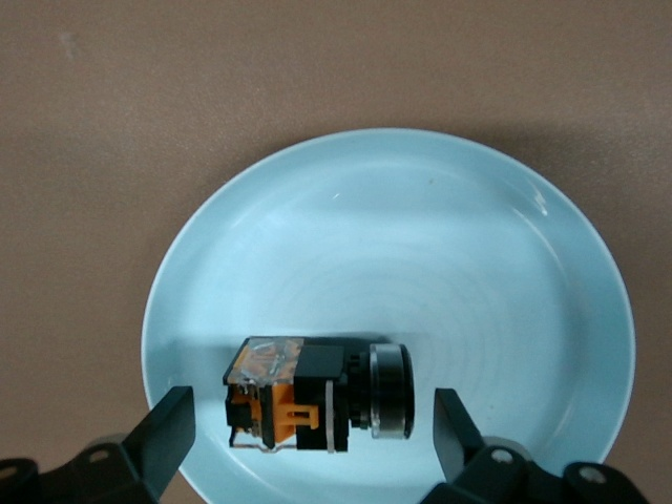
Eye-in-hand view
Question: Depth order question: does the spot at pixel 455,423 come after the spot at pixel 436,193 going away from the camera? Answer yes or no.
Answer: No

